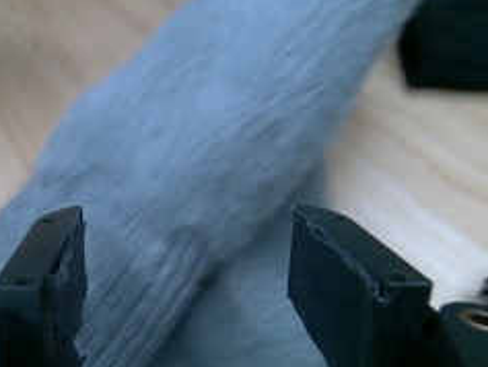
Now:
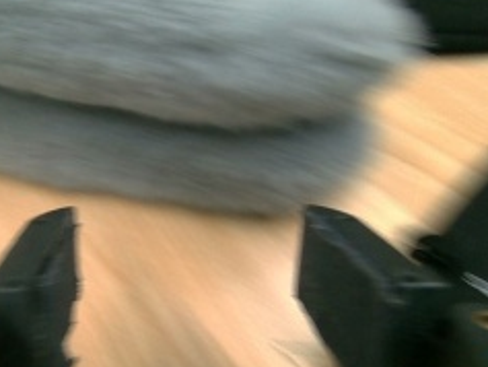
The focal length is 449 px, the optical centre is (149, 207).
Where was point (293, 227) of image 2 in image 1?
hidden
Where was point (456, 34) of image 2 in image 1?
out of view
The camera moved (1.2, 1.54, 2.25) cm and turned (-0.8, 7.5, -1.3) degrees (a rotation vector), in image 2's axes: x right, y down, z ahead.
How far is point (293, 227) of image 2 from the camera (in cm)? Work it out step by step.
In image 1: hidden, so can't triangulate
Depth by eye ≈ 15.5 cm
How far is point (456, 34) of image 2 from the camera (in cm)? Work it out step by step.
In image 1: out of view, so can't triangulate
Depth by eye ≈ 18.7 cm
